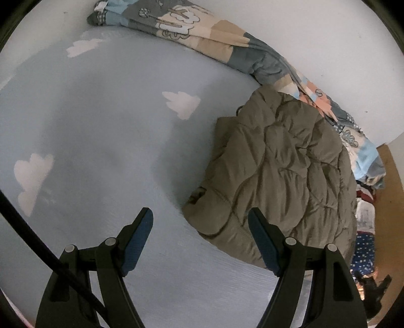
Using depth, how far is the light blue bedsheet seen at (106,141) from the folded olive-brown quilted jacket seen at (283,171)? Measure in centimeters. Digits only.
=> 24.2
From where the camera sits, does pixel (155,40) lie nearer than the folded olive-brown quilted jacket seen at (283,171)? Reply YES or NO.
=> NO
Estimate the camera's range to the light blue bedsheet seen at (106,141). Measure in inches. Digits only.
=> 7.6
